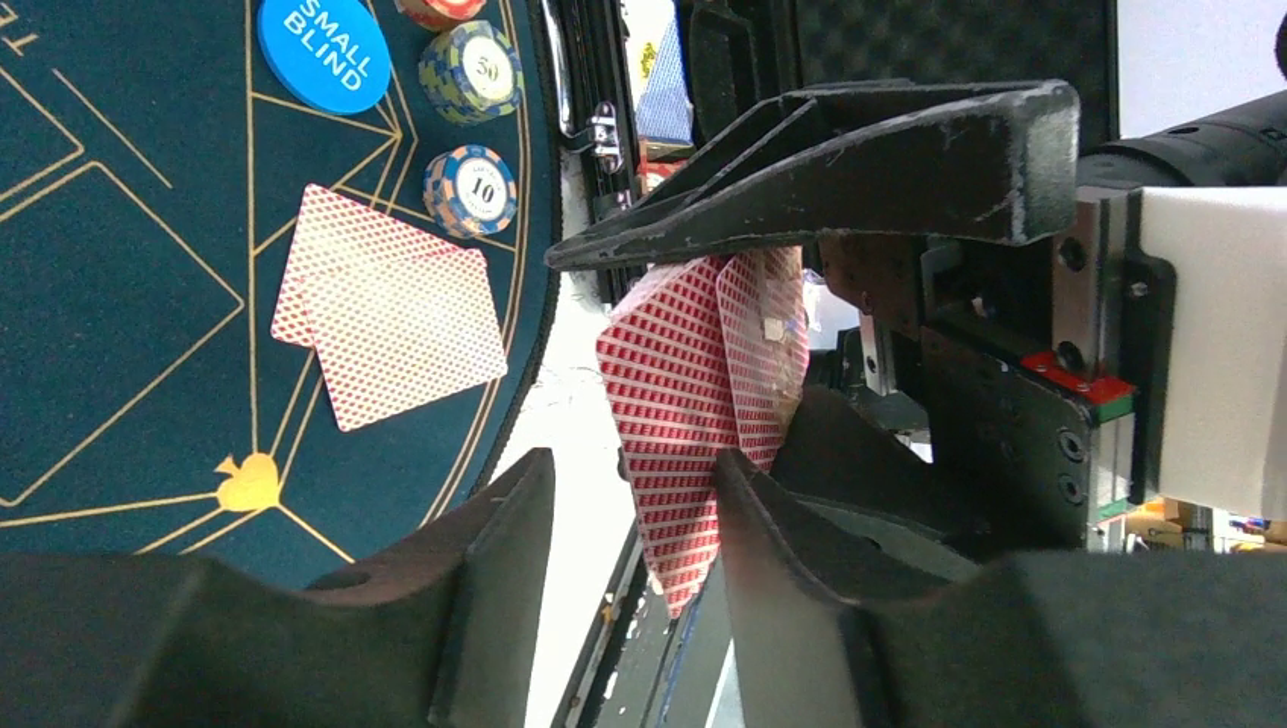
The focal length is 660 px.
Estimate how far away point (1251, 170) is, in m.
0.139
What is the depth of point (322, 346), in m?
0.256
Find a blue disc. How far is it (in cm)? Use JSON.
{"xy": [324, 44], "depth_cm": 25.2}
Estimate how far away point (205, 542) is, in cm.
22.5
